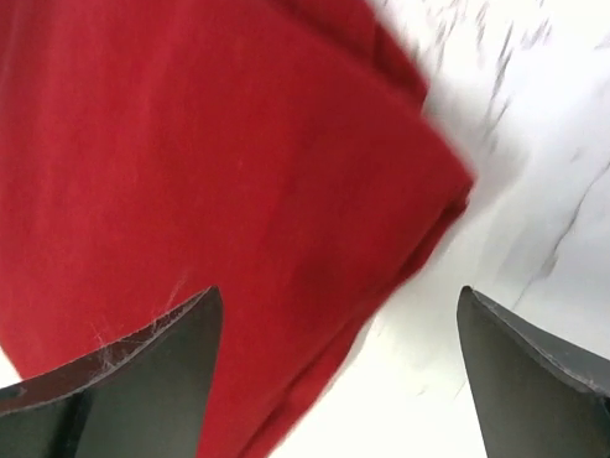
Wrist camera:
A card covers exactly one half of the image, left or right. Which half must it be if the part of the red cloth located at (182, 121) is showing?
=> Right.
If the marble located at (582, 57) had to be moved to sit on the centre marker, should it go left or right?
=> Left.
